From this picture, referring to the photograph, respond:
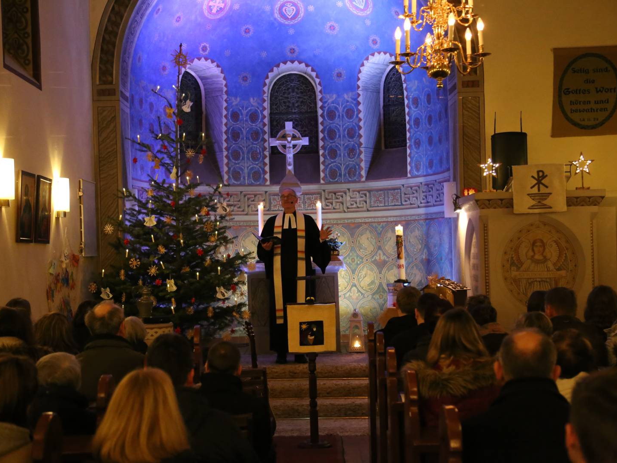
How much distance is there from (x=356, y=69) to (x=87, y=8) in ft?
16.9

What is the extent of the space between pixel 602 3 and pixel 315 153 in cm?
580

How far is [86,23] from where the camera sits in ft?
32.8

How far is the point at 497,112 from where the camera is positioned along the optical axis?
389 inches

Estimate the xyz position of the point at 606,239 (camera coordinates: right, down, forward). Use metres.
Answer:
(3.88, 0.10, 9.29)

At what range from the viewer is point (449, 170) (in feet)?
37.3

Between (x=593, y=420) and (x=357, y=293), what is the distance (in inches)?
456

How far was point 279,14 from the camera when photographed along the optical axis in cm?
1310

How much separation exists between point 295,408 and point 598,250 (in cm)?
453

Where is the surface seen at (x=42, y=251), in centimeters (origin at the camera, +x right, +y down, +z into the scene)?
(-298, 22, 796)

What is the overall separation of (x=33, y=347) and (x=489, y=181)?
7.14 m

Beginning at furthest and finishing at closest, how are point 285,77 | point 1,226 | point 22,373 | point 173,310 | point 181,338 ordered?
1. point 285,77
2. point 173,310
3. point 1,226
4. point 181,338
5. point 22,373

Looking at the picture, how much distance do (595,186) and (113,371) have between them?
300 inches

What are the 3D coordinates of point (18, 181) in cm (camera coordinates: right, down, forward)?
(-298, -52, 730)

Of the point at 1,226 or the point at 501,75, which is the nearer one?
the point at 1,226

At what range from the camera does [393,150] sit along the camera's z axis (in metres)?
13.3

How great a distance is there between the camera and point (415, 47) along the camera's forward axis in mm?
12092

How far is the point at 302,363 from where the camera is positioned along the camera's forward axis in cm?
854

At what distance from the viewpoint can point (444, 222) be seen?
11.9 metres

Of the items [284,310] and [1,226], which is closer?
[1,226]

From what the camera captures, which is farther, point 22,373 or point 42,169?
point 42,169

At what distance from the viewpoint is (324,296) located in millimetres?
9517

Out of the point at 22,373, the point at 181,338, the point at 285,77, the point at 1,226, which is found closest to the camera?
the point at 22,373
